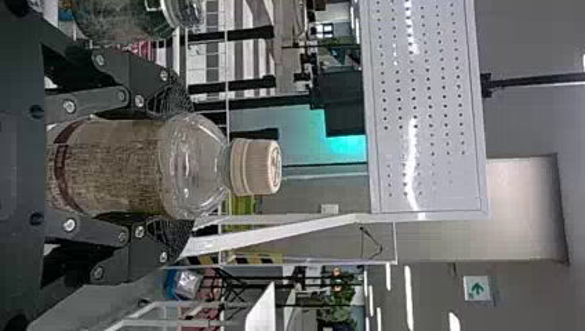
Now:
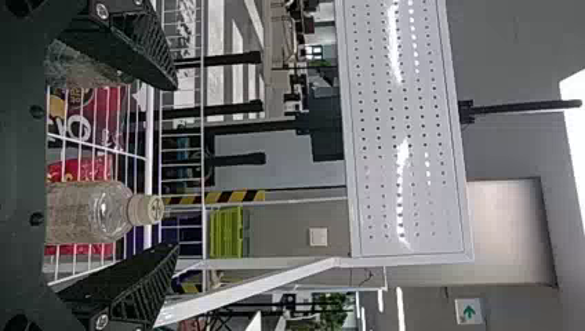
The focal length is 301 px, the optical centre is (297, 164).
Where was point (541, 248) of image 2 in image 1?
[553, 225]
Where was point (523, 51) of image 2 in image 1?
[546, 23]
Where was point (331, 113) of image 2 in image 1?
[343, 89]
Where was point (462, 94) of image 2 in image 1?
[481, 68]
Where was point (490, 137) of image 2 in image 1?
[506, 114]
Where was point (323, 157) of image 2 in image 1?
[336, 132]
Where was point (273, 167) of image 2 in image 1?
[286, 143]
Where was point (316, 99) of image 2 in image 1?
[329, 75]
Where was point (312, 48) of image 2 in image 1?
[323, 27]
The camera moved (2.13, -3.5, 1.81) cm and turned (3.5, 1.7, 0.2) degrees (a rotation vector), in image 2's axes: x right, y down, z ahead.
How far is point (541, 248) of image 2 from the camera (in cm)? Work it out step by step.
Same point in image 1: (553, 225)
Lens distortion: small
With the camera's turn undone = (553, 225) rotated by (-3.5, -1.7, -0.2) degrees = (542, 242)
Disparity in y = 242 − 248 = -6 px, too small to triangulate
Depth ≈ 188.9 cm
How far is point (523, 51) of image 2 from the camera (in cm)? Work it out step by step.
Same point in image 1: (546, 23)
Lens distortion: small
With the camera's turn undone = (546, 23) rotated by (-3.5, -1.7, -0.2) degrees = (525, 47)
Disparity in y = 47 − 51 = -4 px, too small to triangulate
Depth ≈ 220.5 cm
